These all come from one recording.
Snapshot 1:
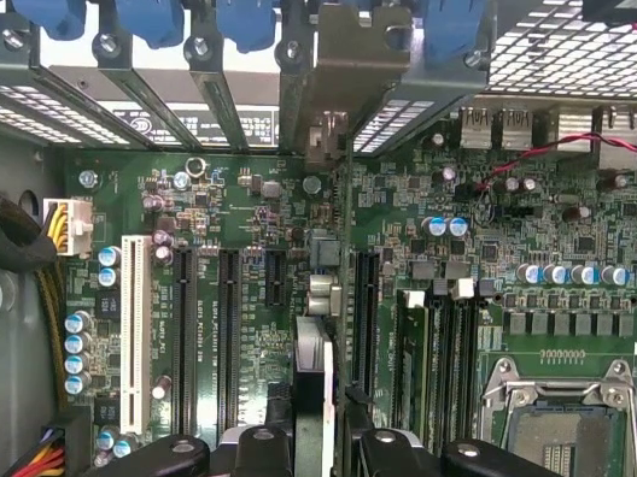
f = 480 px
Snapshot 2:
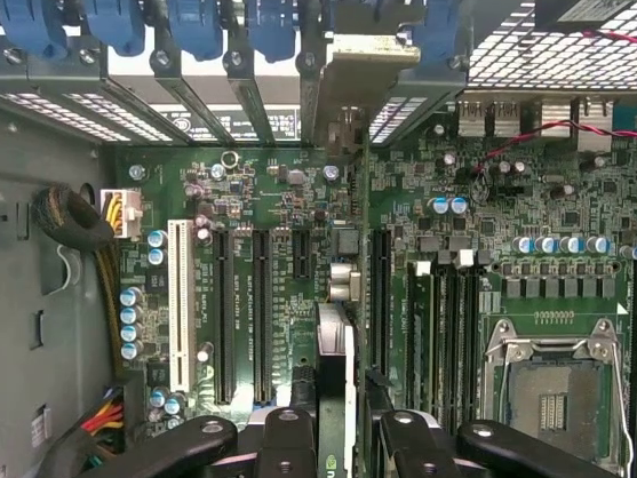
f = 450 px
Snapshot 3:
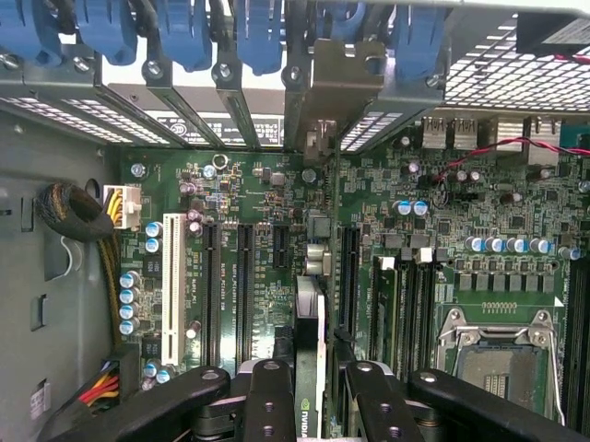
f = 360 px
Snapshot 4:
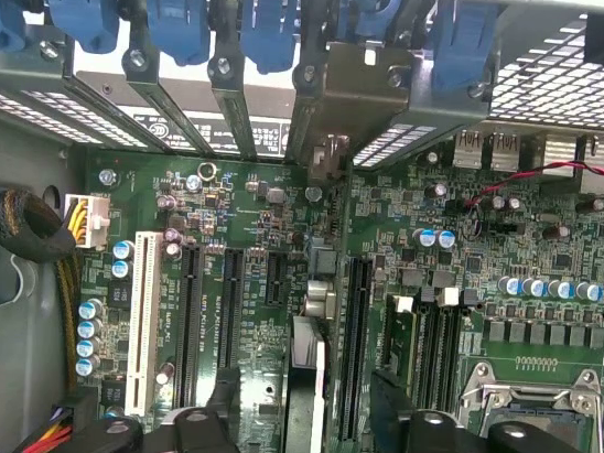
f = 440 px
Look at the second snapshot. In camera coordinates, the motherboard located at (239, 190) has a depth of 235 mm.
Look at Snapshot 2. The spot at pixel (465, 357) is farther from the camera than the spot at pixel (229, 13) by 119 mm.
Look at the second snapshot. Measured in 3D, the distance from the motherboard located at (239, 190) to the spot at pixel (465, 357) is 149 mm.
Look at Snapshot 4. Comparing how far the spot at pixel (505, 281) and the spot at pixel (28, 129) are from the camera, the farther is the spot at pixel (505, 281).
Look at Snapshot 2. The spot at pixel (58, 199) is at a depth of 172 mm.
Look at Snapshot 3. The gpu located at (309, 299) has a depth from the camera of 145 mm.
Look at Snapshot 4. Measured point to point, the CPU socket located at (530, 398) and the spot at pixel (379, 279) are 98 mm apart.
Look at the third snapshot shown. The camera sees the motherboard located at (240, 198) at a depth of 216 mm.
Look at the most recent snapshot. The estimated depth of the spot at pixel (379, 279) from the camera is 216 mm.
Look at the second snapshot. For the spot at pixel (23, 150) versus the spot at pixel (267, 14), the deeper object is the spot at pixel (23, 150).
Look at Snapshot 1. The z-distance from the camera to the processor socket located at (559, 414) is 226 mm.
